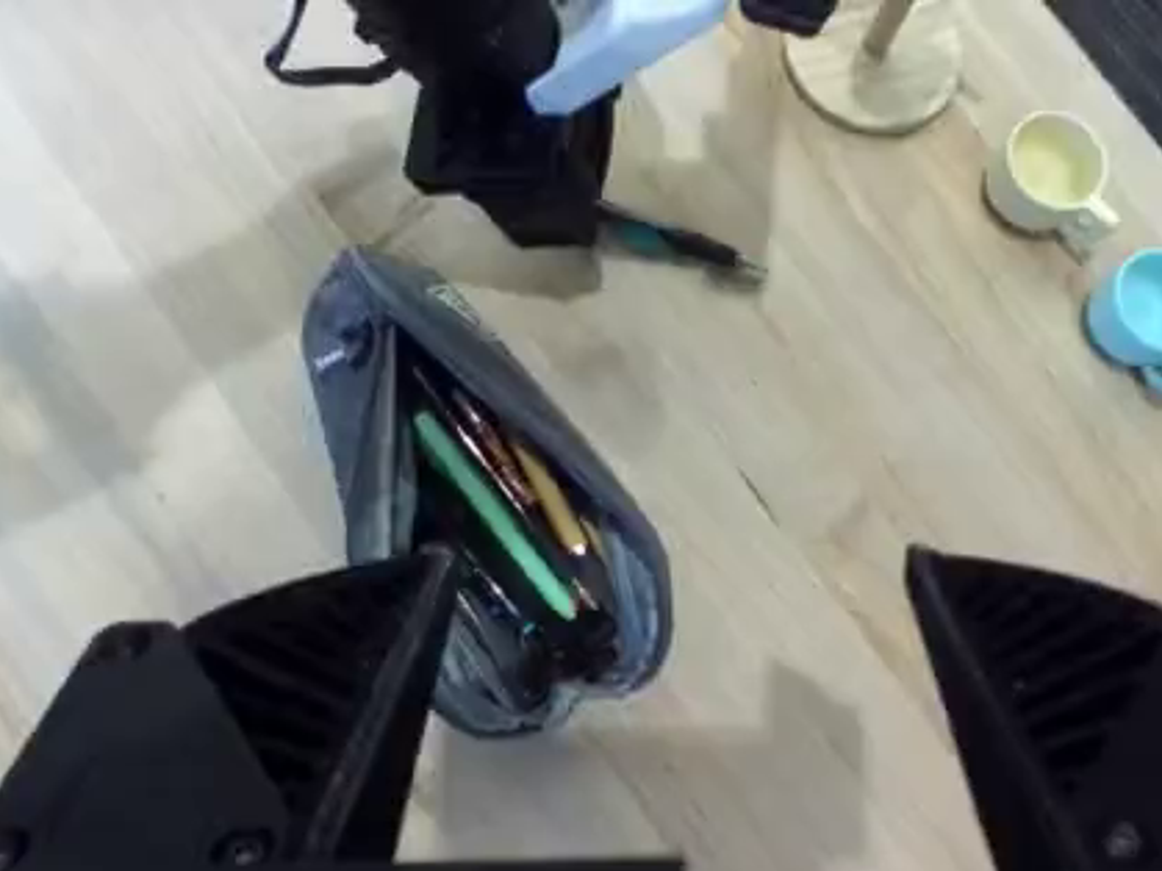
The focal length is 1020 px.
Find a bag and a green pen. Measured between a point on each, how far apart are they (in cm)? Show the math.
Bag: at (409, 359), depth: about 42.2 cm
Green pen: at (439, 445), depth: about 44.6 cm
Gap across the image: about 3.6 cm
Depth gap = 44.6 - 42.2 = 2.4 cm
Total distance = sqrt(gap across the image^2 + depth gap^2) = sqrt(3.6^2 + 2.4^2) = 4.3 cm
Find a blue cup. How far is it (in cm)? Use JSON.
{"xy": [1152, 306], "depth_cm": 53.2}
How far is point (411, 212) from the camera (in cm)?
50.7
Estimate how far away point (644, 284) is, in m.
0.517
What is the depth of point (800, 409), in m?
0.516
